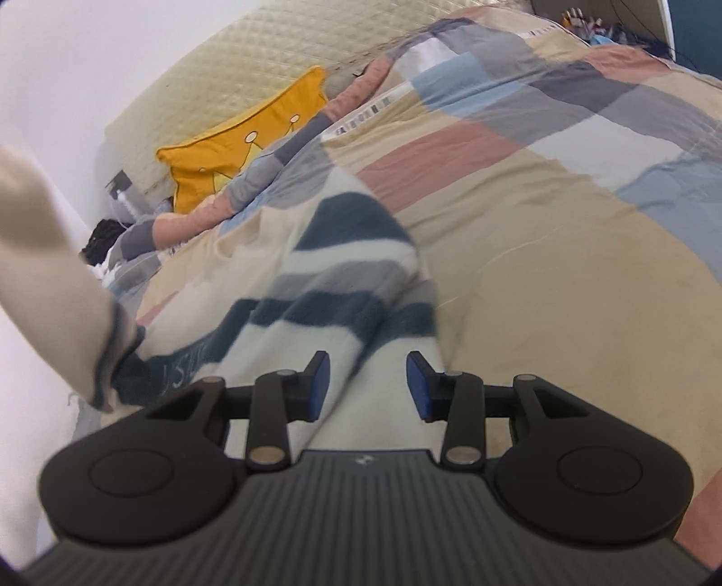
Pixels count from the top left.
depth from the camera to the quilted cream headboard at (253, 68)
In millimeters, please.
Approximately 964 millimeters.
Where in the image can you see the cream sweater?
(343, 280)
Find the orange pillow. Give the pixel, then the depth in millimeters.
(244, 149), 947 millimeters
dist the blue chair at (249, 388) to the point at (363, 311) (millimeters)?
This photo doesn't show any blue chair.
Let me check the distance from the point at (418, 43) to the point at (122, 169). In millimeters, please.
Close to 1311 millimeters.
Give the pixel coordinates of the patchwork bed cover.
(564, 235)
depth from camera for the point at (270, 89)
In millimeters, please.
About 1016 millimeters from the camera.
